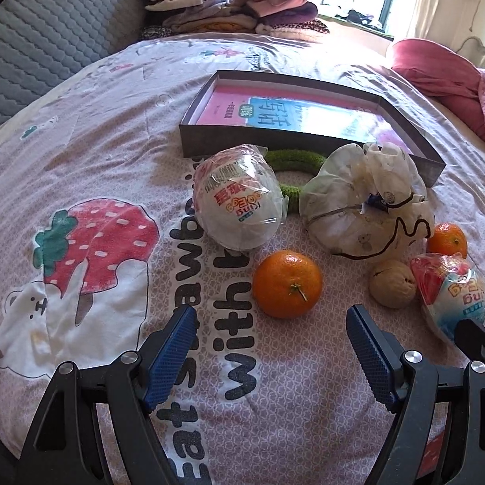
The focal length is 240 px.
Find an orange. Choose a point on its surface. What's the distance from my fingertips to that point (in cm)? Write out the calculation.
Where the fingertips would meet: at (273, 306), depth ≈ 13.1 cm
Orange: at (287, 279), depth ≈ 12.4 cm
Ahead = object depth - fingertip depth = 12.4 - 13.1 = -0.7 cm
Right of the fingertips ≈ 0.7 cm
Down from the fingertips ≈ -1.6 cm
Total distance = √(ahead² + right² + down²) = √((-0.7)² + 0.7² + (-1.6)²) = 1.9 cm
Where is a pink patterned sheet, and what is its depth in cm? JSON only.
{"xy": [88, 178], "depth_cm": 17.5}
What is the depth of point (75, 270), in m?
0.12
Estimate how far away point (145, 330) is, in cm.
11.5
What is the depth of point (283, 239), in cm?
16.3
